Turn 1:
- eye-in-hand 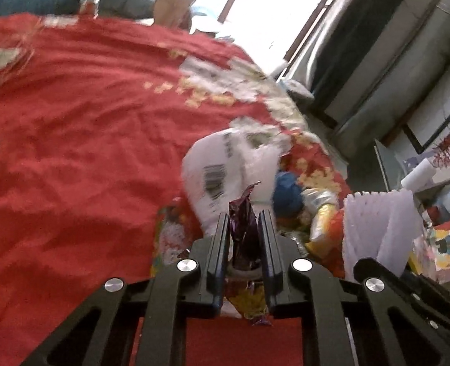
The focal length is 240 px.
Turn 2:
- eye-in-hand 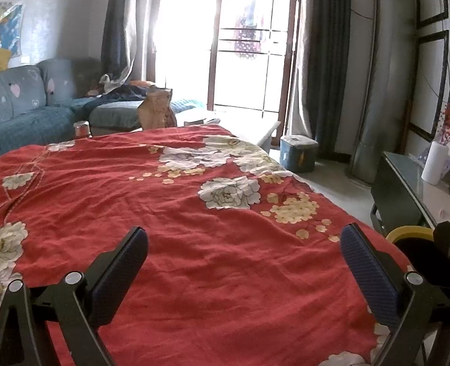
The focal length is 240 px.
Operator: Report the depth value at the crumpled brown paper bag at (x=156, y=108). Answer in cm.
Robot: 100.6
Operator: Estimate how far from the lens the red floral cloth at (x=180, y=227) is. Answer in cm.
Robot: 33.0
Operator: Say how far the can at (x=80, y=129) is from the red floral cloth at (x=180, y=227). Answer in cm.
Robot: 66.6
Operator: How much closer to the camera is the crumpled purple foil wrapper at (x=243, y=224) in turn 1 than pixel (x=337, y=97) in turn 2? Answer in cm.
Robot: 167.3
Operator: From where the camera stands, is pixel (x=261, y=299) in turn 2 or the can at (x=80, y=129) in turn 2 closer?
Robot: pixel (x=261, y=299) in turn 2
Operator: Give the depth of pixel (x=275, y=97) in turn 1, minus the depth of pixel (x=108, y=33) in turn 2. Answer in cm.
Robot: -153.8
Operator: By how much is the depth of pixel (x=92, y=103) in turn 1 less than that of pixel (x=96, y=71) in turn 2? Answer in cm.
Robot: 212.6
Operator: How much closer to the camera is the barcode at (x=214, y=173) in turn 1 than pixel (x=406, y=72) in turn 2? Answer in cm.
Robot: 108.1
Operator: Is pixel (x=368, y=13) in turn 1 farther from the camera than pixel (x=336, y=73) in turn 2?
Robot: No.
